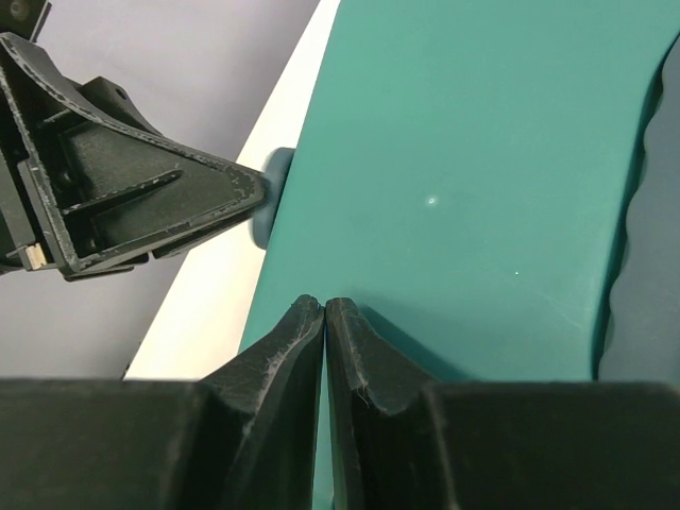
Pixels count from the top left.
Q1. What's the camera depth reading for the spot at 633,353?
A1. Roughly 11 centimeters

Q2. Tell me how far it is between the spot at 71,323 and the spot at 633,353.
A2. Roughly 59 centimeters

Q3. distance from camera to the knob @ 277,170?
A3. Roughly 19 centimeters

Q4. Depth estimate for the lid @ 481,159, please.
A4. Roughly 14 centimeters

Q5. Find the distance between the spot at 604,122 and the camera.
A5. Roughly 13 centimeters

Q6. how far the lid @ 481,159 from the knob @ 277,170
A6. Roughly 9 centimeters

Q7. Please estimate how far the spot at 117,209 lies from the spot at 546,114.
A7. Roughly 16 centimeters

